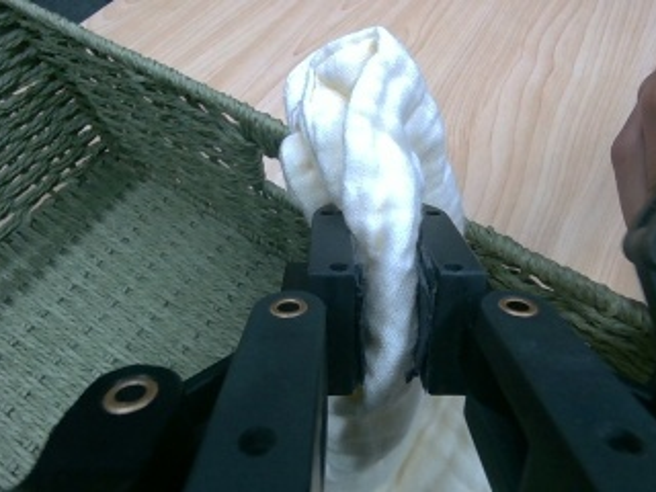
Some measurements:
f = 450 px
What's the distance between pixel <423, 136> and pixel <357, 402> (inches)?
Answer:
2.7 inches
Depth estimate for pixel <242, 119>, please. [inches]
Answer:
6.6 inches
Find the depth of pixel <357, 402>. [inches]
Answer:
3.8 inches
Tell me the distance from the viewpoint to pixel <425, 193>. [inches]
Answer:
4.9 inches
